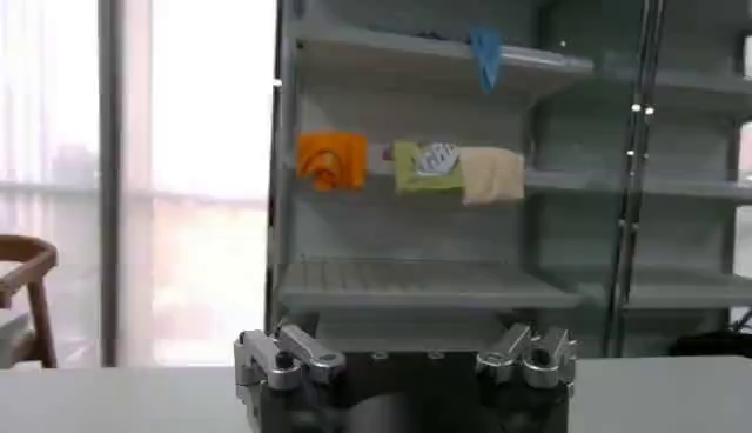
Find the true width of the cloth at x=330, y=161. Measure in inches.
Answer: 7.1 inches, roughly.
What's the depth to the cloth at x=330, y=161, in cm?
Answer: I'd estimate 99.9 centimeters.
